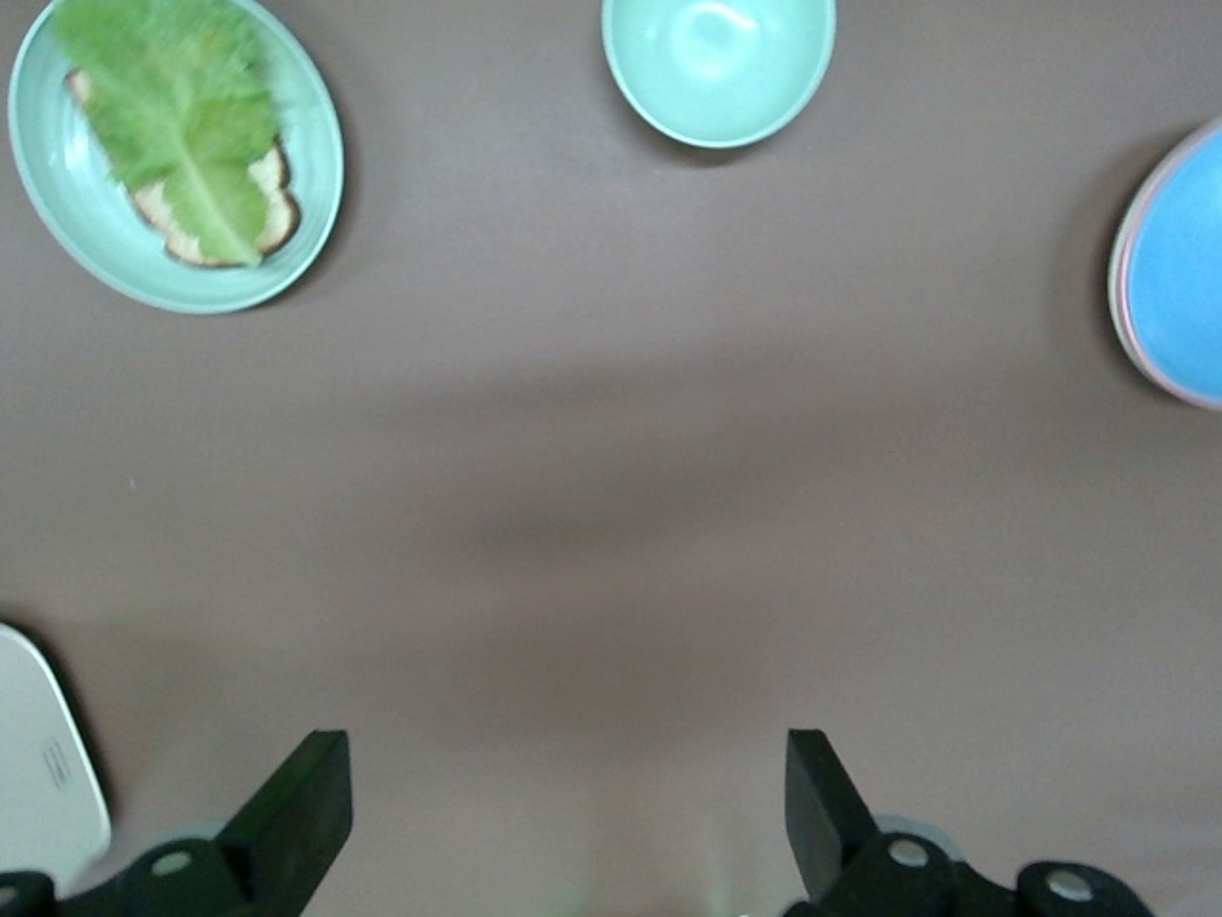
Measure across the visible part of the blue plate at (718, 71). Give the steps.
Real span ≈ 12.6 cm
Opposite edges: (613, 73), (823, 73)
Span in the image = 823 − 613 = 210 px
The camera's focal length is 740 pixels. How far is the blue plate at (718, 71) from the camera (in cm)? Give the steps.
Distance from the camera = focal length × real span / span in the image = 740 × 12.6 / 210 = 44.4 cm
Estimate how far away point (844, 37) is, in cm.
47.9
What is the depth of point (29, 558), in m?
0.560
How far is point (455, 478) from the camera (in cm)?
55.3
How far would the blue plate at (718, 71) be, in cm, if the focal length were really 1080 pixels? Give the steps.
Distance from the camera = focal length × real span / span in the image = 1080 × 12.6 / 210 = 64.8 cm
